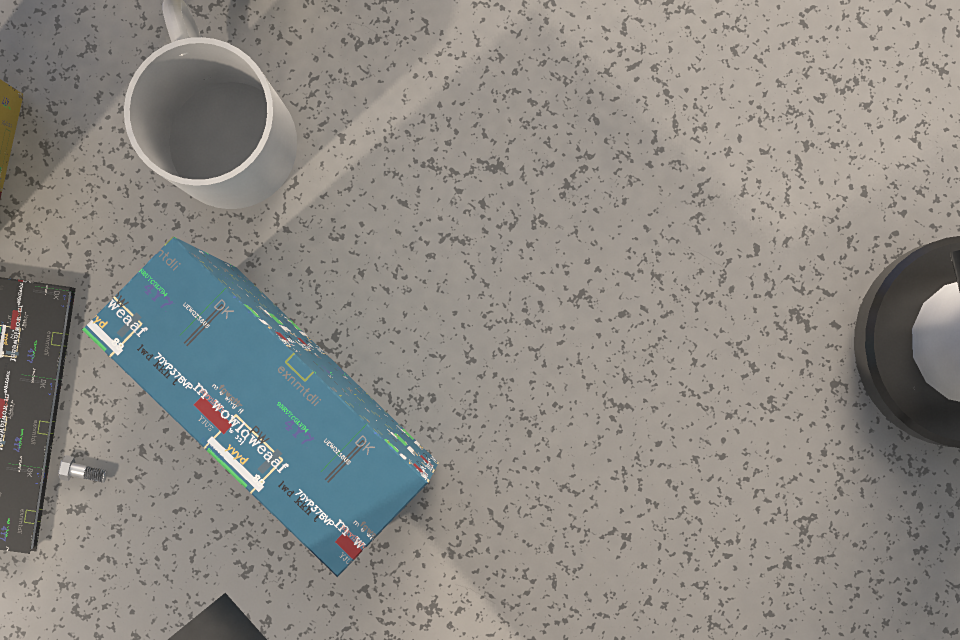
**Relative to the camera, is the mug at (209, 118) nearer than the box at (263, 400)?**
Nope

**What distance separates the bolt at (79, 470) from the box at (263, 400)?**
23.1 cm

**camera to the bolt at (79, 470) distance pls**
92.7 cm

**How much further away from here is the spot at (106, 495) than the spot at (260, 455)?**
19.5 cm

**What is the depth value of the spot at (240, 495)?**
93.7 cm

